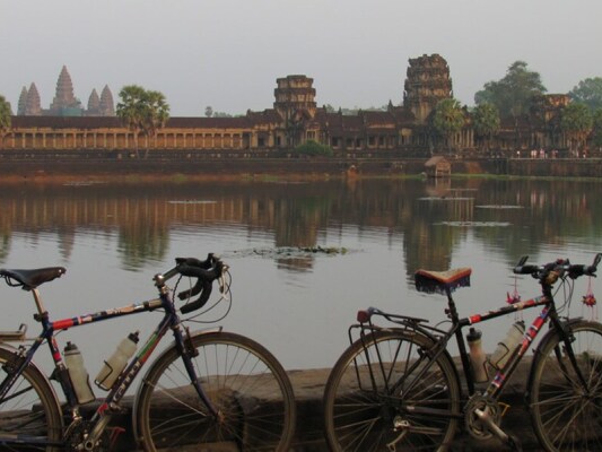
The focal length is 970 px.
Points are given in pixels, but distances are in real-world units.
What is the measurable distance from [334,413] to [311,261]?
16.4 metres

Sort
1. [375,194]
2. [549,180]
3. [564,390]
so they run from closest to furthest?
[564,390]
[375,194]
[549,180]

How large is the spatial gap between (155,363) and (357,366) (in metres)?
1.01

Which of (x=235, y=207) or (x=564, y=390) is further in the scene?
(x=235, y=207)

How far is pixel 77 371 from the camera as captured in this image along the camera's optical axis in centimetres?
442

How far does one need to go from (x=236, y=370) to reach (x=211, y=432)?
0.60 meters

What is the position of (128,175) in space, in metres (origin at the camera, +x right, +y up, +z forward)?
(-13.04, 3.79, 73.08)

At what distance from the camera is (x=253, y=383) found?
16.1 feet

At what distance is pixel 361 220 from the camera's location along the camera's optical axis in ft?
108

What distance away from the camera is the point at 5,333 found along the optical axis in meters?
4.23

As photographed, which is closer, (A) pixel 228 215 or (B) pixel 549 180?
(A) pixel 228 215

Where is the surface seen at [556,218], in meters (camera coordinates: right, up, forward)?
(8.76, 0.25, 33.43)

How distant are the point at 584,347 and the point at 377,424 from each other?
126 centimetres

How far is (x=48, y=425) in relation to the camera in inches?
170

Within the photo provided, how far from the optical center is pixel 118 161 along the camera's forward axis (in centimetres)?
7494

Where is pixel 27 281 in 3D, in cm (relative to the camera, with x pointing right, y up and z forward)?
(-123, -25, 436)

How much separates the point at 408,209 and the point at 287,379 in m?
34.6

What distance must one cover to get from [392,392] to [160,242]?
20.8 meters

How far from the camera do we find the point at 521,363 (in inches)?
219

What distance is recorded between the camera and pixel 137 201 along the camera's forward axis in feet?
142

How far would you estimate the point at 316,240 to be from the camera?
26.4 meters

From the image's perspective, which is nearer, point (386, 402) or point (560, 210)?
point (386, 402)

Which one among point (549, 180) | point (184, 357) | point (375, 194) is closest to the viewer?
point (184, 357)
